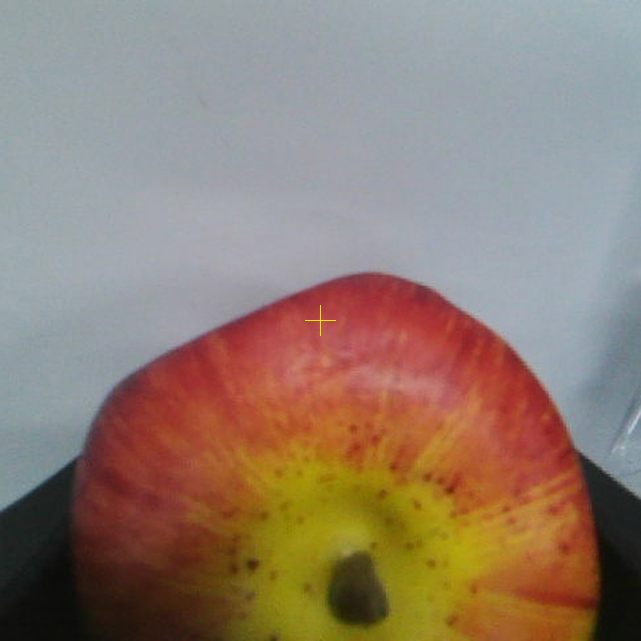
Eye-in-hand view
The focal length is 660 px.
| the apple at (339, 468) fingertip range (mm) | 44 |
